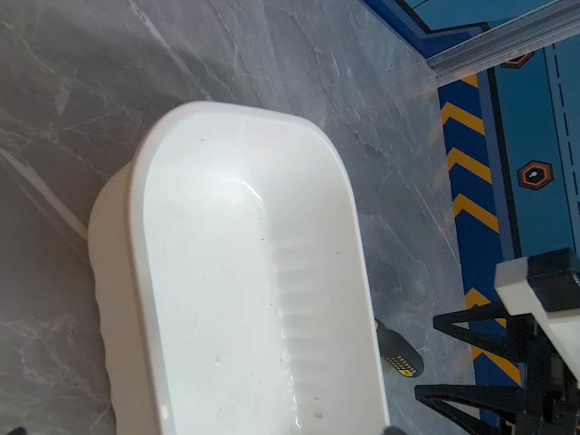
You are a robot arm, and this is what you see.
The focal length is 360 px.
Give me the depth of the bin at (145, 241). Approx. 0.119 m.
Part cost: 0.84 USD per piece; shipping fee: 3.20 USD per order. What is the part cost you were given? 0.84 USD per piece
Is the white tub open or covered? Open, with no lid
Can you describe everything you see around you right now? A white plastic tub with rounded corners sits on a grey marble-patterned floor, with a dark handle-like object with yellow markings partly hidden beside it. On the right is a blue mat or panel with yellow chevrons and hexagon designs. In front of it is a black and white device with black prongs.
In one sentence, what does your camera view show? A white plastic tub on a grey marble-look floor, beside a blue surface with yellow chevrons and a black and white device.
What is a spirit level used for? It is used to check whether a surface is perfectly horizontal or vertical.
